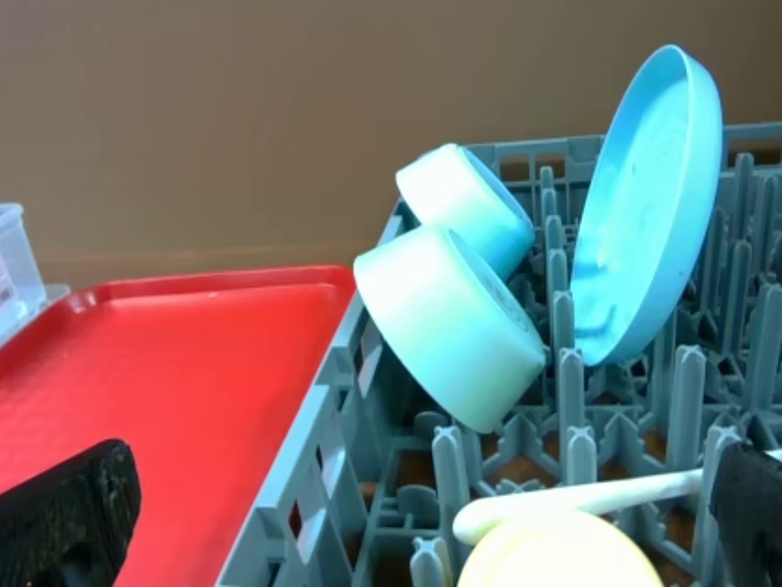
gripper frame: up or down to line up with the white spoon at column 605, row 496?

down

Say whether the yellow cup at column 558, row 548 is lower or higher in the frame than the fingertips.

lower

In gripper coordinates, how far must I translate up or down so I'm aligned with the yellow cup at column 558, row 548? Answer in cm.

down 7.5 cm

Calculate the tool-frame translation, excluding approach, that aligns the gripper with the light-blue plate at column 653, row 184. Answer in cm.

right 13.9 cm and down 4.8 cm

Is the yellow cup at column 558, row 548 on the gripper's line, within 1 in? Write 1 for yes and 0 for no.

0

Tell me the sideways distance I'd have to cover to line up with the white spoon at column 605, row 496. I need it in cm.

right 6.8 cm

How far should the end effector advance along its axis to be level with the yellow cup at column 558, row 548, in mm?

47 mm

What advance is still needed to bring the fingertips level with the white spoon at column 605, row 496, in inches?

4.0 in

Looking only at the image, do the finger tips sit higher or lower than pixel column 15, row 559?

higher

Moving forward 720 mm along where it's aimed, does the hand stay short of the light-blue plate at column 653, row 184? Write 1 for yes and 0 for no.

0

